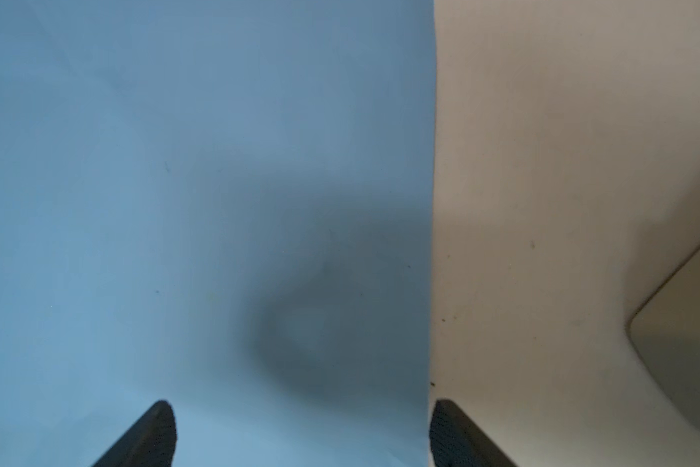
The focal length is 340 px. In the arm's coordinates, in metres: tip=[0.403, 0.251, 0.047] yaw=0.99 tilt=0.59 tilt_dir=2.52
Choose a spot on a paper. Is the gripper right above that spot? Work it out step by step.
Paper: pixel (124, 131)
Spot straight below the gripper: (296, 378)
Offset right in the image ≈ -0.072 m
Offset up in the image ≈ 0.093 m
Image right, in the arm's axes = (cos(yaw), sin(yaw)) = (cos(0.99), sin(0.99)) = (0.549, 0.836)
Image up, in the arm's axes = (-sin(yaw), cos(yaw)) = (-0.836, 0.549)
Move = offset right * image right + offset up * image up = -0.072 * (0.549, 0.836) + 0.093 * (-0.836, 0.549) = (-0.117, -0.009) m
Goal = tip + move = (0.403, 0.251) + (-0.117, -0.009) = (0.286, 0.242) m
Distance to move = sqrt((-0.117)^2 + (-0.009)^2) = 0.117 m
Lined up (within 0.02 m)? 0.117 >= 0.02, so no
